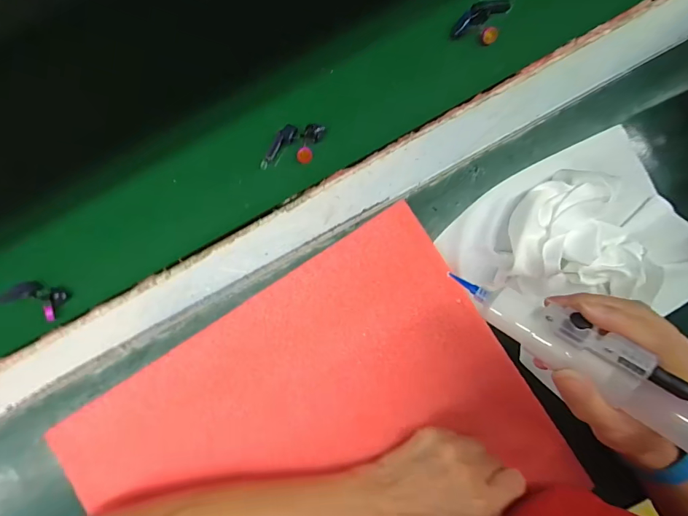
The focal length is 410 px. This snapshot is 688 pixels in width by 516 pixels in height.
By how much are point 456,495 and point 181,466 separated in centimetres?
20.7

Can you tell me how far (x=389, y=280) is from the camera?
32.3cm

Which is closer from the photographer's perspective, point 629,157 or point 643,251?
point 643,251

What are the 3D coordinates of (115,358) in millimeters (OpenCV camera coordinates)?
(-187, 83, 337)

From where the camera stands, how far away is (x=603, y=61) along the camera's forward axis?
341 millimetres

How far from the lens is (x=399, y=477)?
0.935 feet

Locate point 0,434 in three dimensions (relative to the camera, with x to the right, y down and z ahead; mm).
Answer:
(-281, 144, 336)

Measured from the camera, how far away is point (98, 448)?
1.059ft

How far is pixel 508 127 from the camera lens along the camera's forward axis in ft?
1.112

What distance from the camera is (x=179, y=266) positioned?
340 millimetres

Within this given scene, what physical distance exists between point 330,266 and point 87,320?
0.206m

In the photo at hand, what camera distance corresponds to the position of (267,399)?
0.318 metres

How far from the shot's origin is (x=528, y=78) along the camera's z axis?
34.1 centimetres

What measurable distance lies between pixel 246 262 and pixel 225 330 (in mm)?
57

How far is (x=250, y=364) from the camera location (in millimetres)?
322

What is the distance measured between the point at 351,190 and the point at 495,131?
12.8cm

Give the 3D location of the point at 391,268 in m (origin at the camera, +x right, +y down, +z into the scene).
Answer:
(0.038, 0.008, 0.324)

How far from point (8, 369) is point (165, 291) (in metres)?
0.145

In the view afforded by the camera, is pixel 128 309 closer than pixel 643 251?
No

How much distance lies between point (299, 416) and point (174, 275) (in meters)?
0.152
